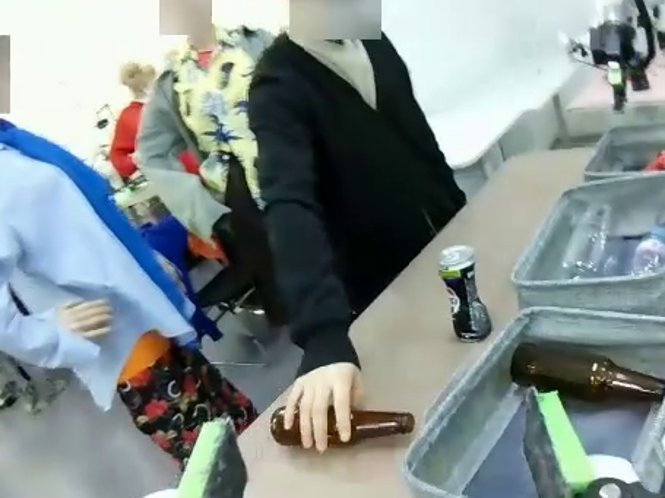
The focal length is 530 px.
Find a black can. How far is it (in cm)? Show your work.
Location: (464, 292)
Edges: (452, 246), (475, 341)
Apparent span = √((475 - 452)² + (341 - 246)²) = 98 px
Physical span ≈ 13.8 cm
Distance from the camera = focal length · physical span / apparent span = 530 · 13.8 / 98 = 74.6 cm
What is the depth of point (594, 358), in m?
0.551
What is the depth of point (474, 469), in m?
0.539
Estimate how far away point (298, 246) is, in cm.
74.9
